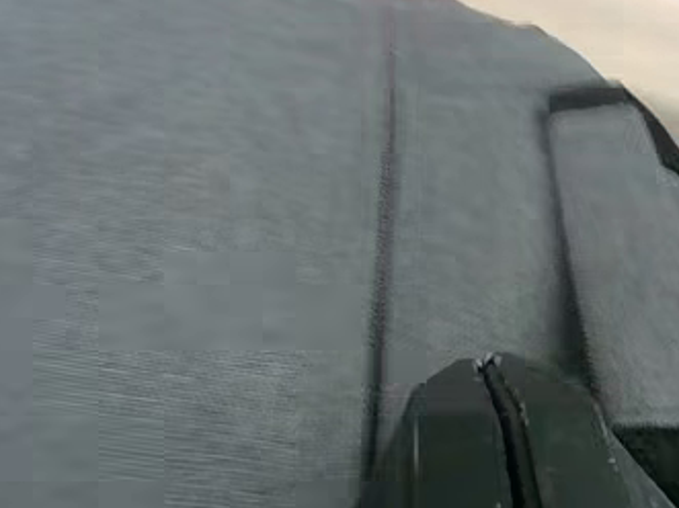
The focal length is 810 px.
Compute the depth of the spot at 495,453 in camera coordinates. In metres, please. ~0.069 metres
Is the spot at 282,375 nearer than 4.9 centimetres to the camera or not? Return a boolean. False
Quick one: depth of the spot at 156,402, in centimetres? ~9.5 centimetres
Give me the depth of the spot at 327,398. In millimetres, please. ~100 millimetres
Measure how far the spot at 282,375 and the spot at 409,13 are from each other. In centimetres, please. ~14.0 centimetres
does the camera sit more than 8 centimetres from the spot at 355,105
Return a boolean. True
